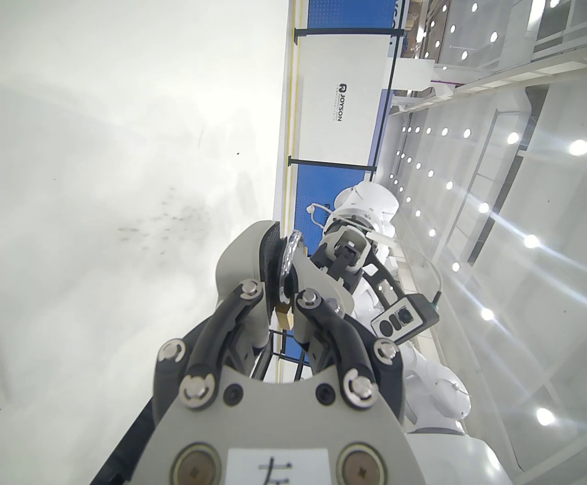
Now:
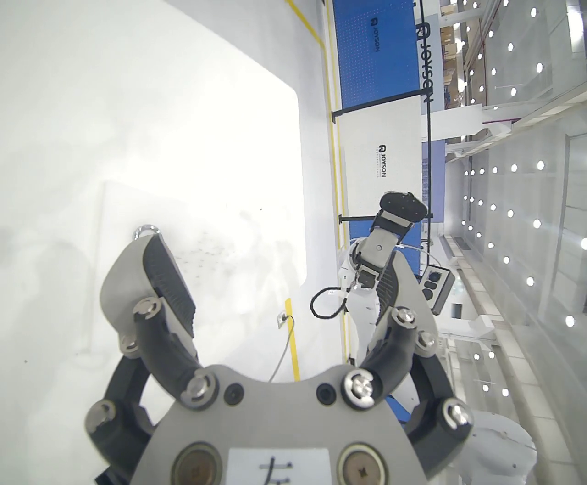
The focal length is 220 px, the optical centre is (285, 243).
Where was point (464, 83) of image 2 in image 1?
[423, 33]
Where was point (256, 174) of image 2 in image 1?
[234, 100]
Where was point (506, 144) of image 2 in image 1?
[444, 107]
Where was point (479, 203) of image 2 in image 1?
[408, 160]
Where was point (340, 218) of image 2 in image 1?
[289, 160]
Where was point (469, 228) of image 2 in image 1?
[395, 181]
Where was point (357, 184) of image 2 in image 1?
[308, 124]
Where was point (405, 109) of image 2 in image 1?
[371, 48]
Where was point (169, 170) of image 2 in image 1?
[110, 75]
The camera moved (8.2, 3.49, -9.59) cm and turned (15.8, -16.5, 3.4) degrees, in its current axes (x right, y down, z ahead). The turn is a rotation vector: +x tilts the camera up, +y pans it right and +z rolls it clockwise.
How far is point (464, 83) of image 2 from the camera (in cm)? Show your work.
Match in image 1: (423, 33)
Lens distortion: too large to triangulate
Depth ≈ 657.6 cm
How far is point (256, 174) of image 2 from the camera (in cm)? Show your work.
Match in image 1: (234, 100)
Lens distortion: small
Without the rotation = (234, 100) rotated by (-15.8, 16.5, -3.4) degrees = (295, 178)
Shift in x = 295 - 256 = 39 px
Pixels from centre = 295 - 285 = 10 px
Depth = (focal length × move right - pixels from centre × move ahead) / shift = (220 × 8.2 - 10 × (-9.59)) / 39 = (1804 - (-95.9)) / 39 = 1899.9 / 39 = 48.7 cm
